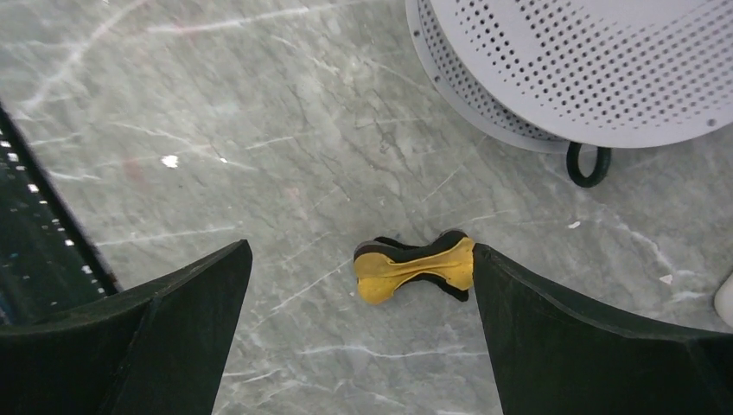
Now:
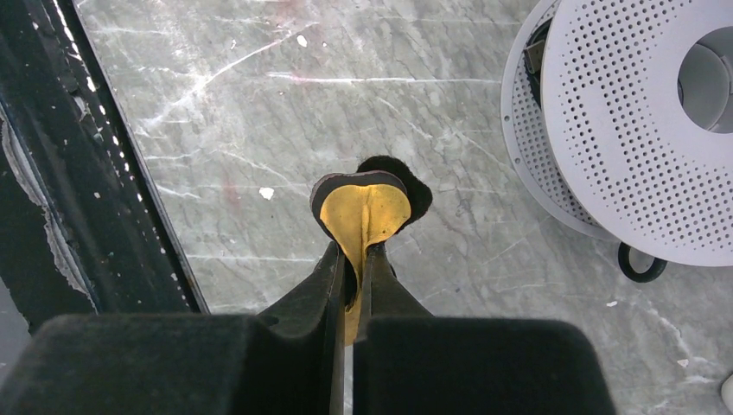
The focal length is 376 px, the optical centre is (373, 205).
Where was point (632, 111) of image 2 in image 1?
out of view
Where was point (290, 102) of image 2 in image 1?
[177, 57]
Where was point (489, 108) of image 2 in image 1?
[396, 26]
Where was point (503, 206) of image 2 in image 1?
[431, 133]
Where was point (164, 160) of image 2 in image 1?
[53, 143]
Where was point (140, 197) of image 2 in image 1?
[34, 188]
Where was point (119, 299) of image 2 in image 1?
[31, 303]
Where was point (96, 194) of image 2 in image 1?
out of view
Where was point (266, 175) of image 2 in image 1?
[166, 142]
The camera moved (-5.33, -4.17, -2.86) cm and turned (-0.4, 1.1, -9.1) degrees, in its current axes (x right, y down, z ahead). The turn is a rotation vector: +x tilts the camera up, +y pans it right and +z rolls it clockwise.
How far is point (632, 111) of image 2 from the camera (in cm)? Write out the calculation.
Same point in image 1: out of view, so can't triangulate
Depth by eye: about 19.5 cm
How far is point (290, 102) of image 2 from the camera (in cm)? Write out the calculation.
Same point in image 1: (177, 57)
Lens distortion: small
With the camera's turn undone = (177, 57) rotated by (0.4, -1.1, 9.1) degrees = (194, 22)
Shift in x = 194 - 290 = -96 px
Pixels from centre = 194 - 373 = -179 px
Depth = (focal length * move right - pixels from centre * move ahead) / shift = (376 * (-5.33) - (-179) * (-2.86)) / (-96) = (-2004.08 - 511.94) / (-96) = -2516.02 / (-96) = 26.2 cm
